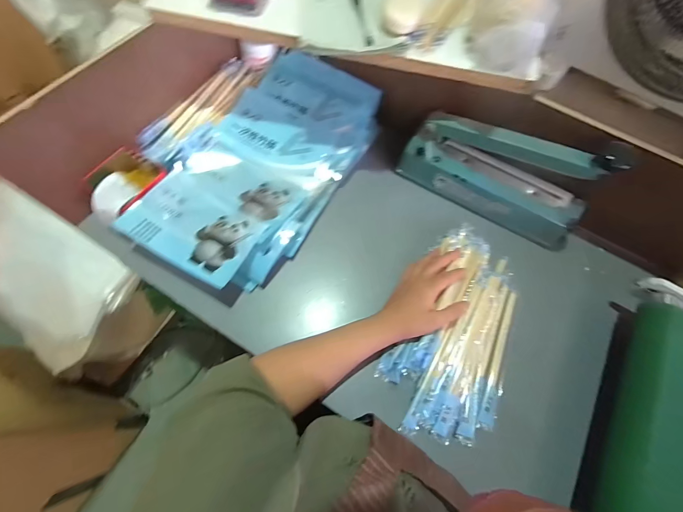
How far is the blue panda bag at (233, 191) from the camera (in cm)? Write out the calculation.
Edges: (294, 127), (165, 260)
Real span ≈ 30.4 cm
Apparent span = √((294 - 165)² + (260 - 127)²) = 185 px
Focal length ≈ 310 px
Distance from the camera = focal length · real span / apparent span = 310 · 30.4 / 185 = 50.9 cm
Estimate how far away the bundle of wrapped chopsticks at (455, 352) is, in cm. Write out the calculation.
Edges: (465, 225), (411, 435)
Real span ≈ 32.4 cm
Apparent span = √((465 - 411)² + (435 - 225)²) = 217 px
Distance from the camera = focal length · real span / apparent span = 310 · 32.4 / 217 = 46.3 cm
